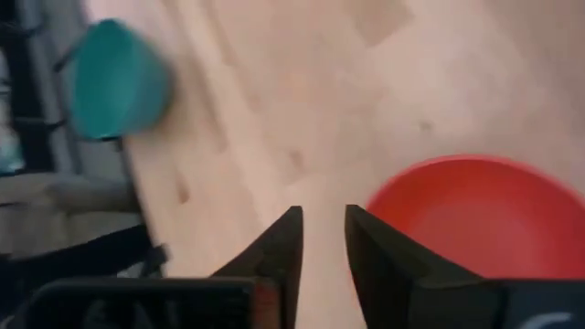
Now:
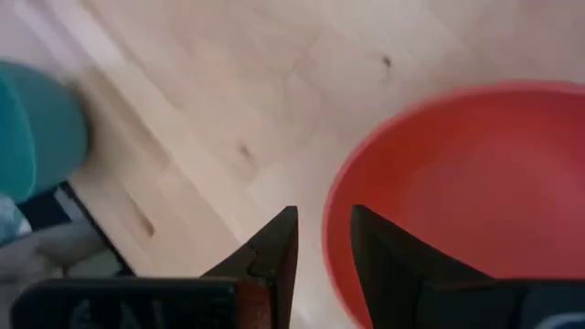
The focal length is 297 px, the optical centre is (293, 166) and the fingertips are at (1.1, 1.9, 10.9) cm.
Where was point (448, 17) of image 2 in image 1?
[476, 109]
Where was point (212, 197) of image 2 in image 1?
[253, 186]
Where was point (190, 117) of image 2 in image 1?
[260, 119]
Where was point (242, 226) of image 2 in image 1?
[270, 215]
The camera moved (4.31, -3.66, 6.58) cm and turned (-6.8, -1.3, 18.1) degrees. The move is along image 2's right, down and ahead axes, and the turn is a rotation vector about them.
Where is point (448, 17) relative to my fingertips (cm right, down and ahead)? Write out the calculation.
Match in image 1: (476, 109)
Lens distortion: small, but the parallax is too slight for a reliable depth
Depth by eye ≈ 16.7 cm
Right of the camera = (x − centre x) × depth / focal length = (448 − 293) × 16.7 / 297 = 8.7 cm
Down from the camera = (y − centre y) × depth / focal length = (17 − 166) × 16.7 / 297 = -8.4 cm
Offset = (right, down, depth) − fingertips = (8.7, -8.4, 16.7) − (1.1, 1.9, 10.9) = (7.6, -10.3, 5.8) cm
Would closing now pinch that exact spot? no
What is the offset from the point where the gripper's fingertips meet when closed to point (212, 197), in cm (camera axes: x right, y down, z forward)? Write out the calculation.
Match in image 1: (253, 186)
Lens distortion: small
Without the rotation = (253, 186) rotated by (6.8, 1.3, -18.1) degrees = (262, 162)
Shift in x = 262 − 212 = 50 px
Pixels from centre = 262 − 293 = -31 px
Depth = (focal length × move right − pixels from centre × move ahead) / shift = (297 × 4.31 − (-31) × 6.58) / 50 = (1280.07 − (-203.98)) / 50 = 1484.05 / 50 = 29.7 cm
Right of the camera = (x − centre x) × depth / focal length = (212 − 293) × 29.7 / 297 = -8.1 cm
Down from the camera = (y − centre y) × depth / focal length = (197 − 166) × 29.7 / 297 = 3.1 cm
Offset = (right, down, depth) − fingertips = (-8.1, 3.1, 29.7) − (1.1, 1.9, 10.9) = (-9.2, 1.2, 18.8) cm
Would closing now pinch that exact spot? no
